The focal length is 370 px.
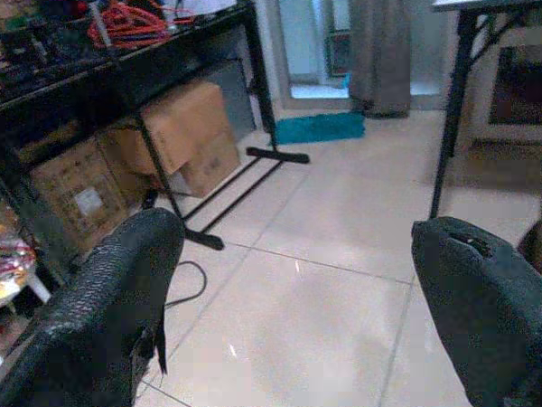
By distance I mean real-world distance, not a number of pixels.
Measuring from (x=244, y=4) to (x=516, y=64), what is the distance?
1.10 meters

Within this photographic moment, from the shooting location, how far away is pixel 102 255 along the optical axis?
69mm

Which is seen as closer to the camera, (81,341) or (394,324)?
(81,341)

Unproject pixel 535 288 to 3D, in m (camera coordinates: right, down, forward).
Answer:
(0.045, 0.014, 0.062)

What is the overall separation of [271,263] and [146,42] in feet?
2.58

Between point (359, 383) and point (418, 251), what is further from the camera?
point (359, 383)

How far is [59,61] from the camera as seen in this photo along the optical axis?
3.764 ft

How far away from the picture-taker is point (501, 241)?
74mm

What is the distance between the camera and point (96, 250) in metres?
0.07

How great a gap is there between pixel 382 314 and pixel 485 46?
29.27 inches

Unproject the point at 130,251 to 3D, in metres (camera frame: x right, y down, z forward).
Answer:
(-0.027, 0.009, 0.071)

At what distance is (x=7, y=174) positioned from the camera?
0.96 m

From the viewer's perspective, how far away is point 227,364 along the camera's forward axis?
96.8 cm

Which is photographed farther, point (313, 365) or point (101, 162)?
point (101, 162)

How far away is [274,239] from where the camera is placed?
4.304ft

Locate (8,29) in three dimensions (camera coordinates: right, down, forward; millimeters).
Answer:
(-885, -587, 1237)

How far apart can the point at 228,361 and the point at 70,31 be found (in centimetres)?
107.8

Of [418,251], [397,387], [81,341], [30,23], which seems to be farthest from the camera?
[30,23]

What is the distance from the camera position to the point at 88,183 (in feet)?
4.62

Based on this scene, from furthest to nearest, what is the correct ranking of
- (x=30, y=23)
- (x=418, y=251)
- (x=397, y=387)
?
(x=30, y=23) > (x=397, y=387) > (x=418, y=251)

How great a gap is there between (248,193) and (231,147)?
255 millimetres

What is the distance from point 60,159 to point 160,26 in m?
0.60

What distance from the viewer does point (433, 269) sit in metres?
0.09
